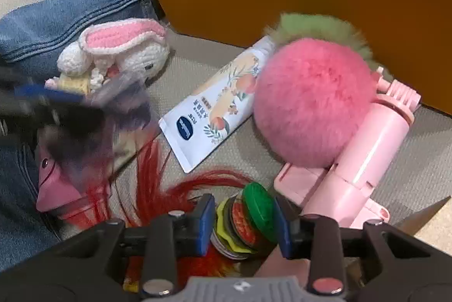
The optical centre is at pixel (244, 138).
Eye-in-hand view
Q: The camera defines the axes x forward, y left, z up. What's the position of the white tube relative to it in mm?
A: [229, 16, 23]
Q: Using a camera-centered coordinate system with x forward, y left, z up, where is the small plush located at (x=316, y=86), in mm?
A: [156, -43, 27]
